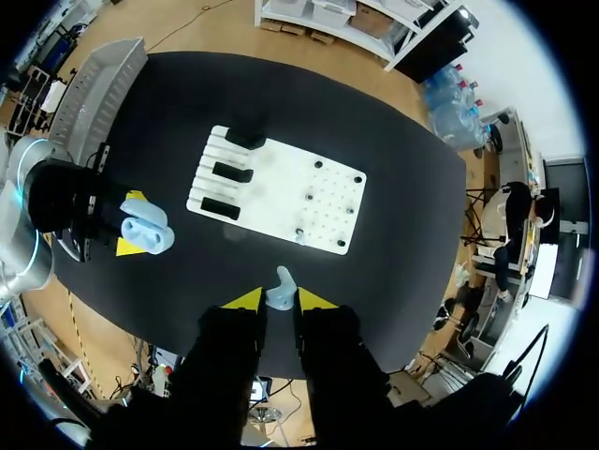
Of the two, the spot at pixel x=454, y=215 and the spot at pixel x=241, y=226, the one nearest the camera is the spot at pixel x=241, y=226.
The straight-line distance between the spot at pixel x=241, y=226 and the spot at pixel x=157, y=269 is 0.187m.
Comparing the spot at pixel x=368, y=70 with the spot at pixel x=146, y=79, the nearer to the camera is the spot at pixel x=146, y=79.
From the lens, the spot at pixel x=195, y=60 is about 0.296m away.
